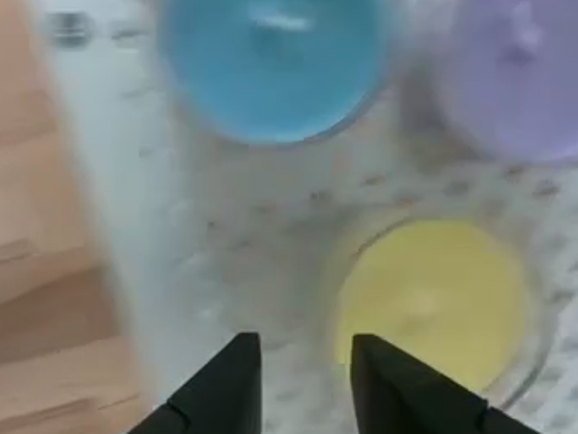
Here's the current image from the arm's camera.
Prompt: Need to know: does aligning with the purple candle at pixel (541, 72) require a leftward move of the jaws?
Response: No.

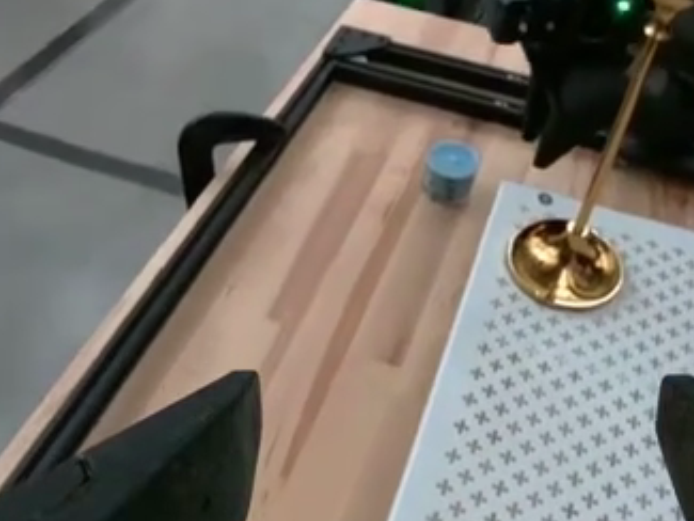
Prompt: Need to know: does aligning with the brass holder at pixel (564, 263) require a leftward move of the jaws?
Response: No.

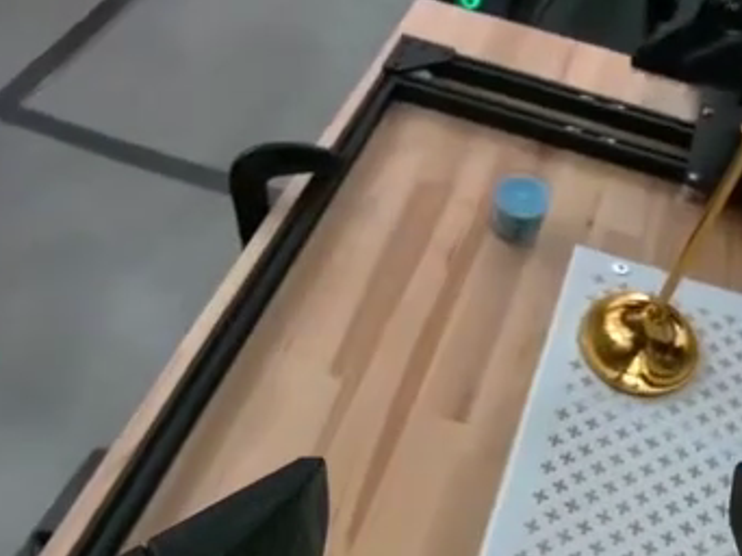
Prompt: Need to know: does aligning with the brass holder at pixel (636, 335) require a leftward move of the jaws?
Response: No.

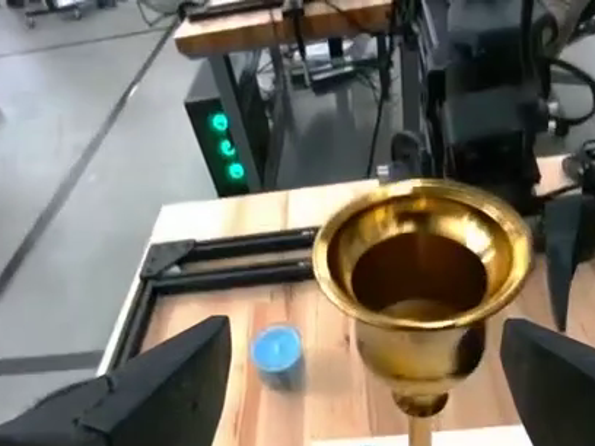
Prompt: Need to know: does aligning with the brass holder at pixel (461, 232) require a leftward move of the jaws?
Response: No.

